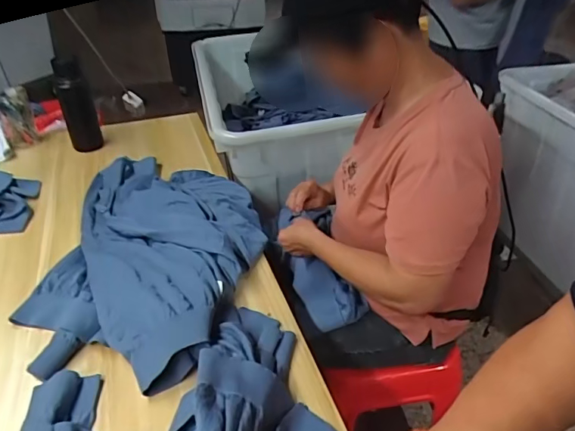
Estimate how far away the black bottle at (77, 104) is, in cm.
117.5
